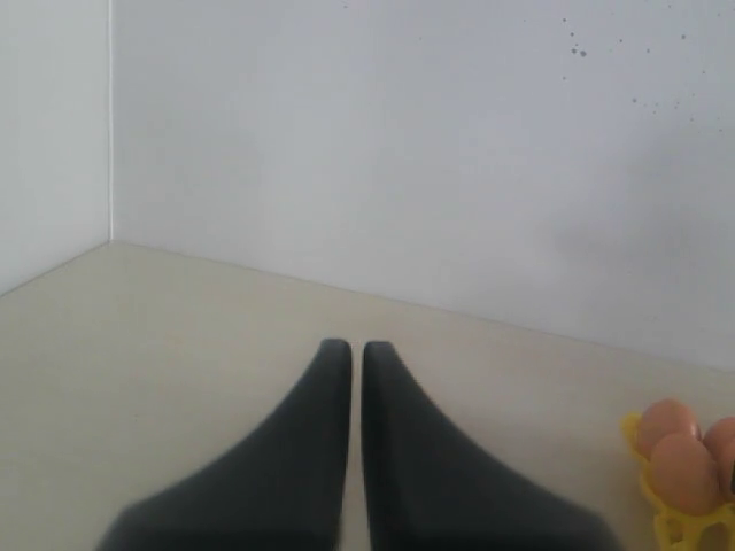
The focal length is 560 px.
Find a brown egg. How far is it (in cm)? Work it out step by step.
Position in the image: (685, 481)
Endpoints: (678, 433), (689, 513)
Size in pixels = √((689 - 678)² + (513 - 433)²) = 81 px
True size ≈ 5.2 cm
Depth = focal length × true size / size in pixels = 560 × 5.2 / 81 = 36.0 cm
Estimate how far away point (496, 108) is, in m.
0.611
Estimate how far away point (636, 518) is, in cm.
40.4
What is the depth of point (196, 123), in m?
0.698
